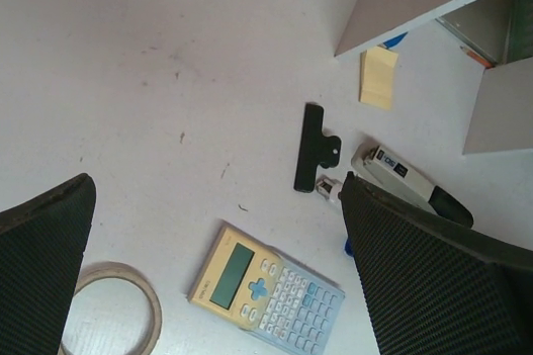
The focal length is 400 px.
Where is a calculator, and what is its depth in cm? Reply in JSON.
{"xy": [249, 284], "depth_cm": 38.6}
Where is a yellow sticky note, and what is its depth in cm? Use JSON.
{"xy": [377, 60], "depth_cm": 50.2}
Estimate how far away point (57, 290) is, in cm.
11.5
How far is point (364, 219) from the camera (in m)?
0.124
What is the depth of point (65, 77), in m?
0.359
